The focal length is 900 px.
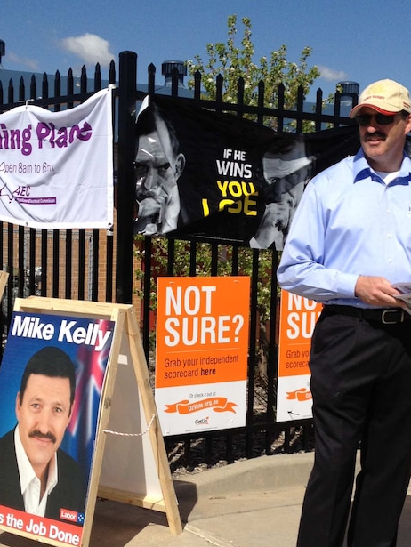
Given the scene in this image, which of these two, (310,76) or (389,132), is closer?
(389,132)

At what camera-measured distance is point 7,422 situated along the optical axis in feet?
14.6

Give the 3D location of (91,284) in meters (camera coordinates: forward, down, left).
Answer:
(5.61, 0.07, 0.71)

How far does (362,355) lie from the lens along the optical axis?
3435 mm

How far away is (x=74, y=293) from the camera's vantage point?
43.5 ft

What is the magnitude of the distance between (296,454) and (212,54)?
4.50m

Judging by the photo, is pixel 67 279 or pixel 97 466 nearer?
pixel 97 466

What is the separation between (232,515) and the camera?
5020 millimetres

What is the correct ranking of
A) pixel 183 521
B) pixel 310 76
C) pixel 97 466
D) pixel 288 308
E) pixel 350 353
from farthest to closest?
pixel 310 76 > pixel 288 308 > pixel 183 521 > pixel 97 466 > pixel 350 353

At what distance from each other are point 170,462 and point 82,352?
174cm

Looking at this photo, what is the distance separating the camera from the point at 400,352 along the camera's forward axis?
3.50 meters

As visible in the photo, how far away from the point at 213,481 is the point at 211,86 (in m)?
4.34

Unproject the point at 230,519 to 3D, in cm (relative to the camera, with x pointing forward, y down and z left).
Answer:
(492, 137, -14)

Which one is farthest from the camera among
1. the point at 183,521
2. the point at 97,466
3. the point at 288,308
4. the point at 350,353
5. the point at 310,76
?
the point at 310,76

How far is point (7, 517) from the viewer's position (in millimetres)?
4266

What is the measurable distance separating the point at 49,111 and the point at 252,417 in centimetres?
237

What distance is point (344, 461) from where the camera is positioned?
3468mm

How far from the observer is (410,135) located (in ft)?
21.6

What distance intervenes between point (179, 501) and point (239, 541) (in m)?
0.61

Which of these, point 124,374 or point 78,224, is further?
point 78,224

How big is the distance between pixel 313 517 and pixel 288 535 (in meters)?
1.28

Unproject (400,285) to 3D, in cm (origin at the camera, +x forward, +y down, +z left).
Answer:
(325, 5, -71)

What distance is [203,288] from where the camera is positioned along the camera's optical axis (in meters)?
5.49
